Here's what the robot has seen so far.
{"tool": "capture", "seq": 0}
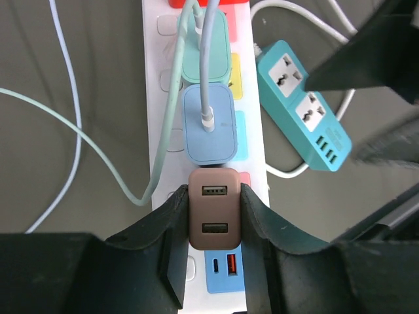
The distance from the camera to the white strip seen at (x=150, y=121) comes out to 6 inches.
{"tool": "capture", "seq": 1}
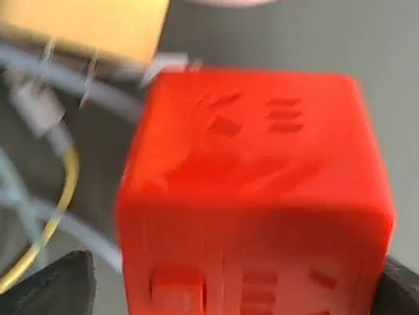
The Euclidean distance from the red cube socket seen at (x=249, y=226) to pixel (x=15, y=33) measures 3 inches.
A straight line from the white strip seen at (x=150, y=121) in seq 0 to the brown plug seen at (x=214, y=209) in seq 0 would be 3 inches long.
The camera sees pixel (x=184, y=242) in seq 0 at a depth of 5 inches.
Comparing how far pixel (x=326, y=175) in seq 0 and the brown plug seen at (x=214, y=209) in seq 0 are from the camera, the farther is pixel (x=326, y=175) in seq 0.
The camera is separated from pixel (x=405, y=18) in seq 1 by 9 inches.
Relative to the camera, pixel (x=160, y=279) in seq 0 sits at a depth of 3 inches.
